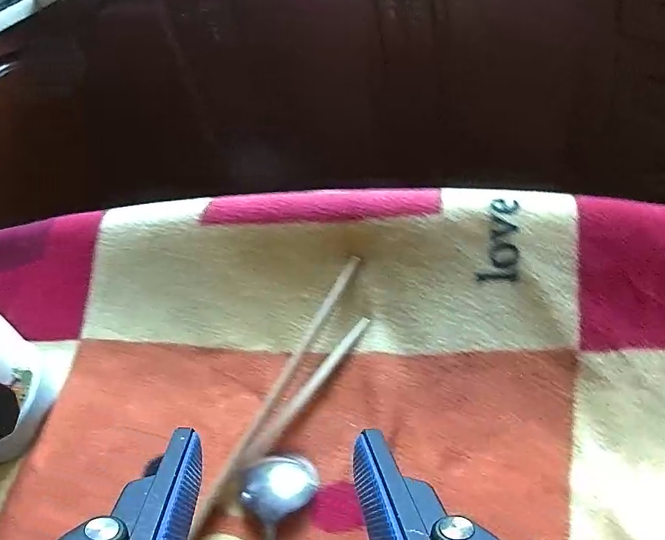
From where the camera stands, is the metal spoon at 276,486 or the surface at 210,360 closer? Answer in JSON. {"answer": "metal spoon at 276,486"}
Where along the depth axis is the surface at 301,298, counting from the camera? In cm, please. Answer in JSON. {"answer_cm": 28.1}
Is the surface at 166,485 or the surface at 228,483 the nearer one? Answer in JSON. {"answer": "surface at 166,485"}
